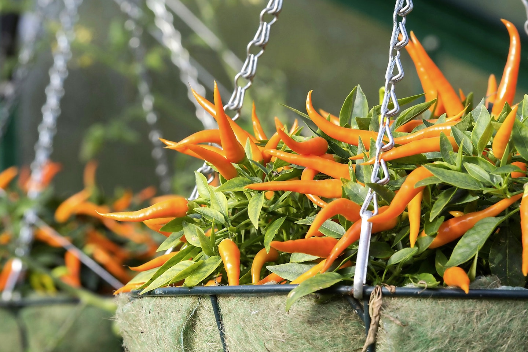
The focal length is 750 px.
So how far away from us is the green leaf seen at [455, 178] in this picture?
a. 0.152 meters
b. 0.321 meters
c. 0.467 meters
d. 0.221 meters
c
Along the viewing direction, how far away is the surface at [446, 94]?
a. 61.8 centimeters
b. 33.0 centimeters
a
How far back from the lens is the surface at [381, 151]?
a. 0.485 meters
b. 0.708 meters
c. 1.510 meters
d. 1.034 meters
a
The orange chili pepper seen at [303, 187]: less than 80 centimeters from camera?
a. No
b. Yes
b
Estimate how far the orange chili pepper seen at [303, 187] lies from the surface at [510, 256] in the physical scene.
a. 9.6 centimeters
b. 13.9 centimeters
b
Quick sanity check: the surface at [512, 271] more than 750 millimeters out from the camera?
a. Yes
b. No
b
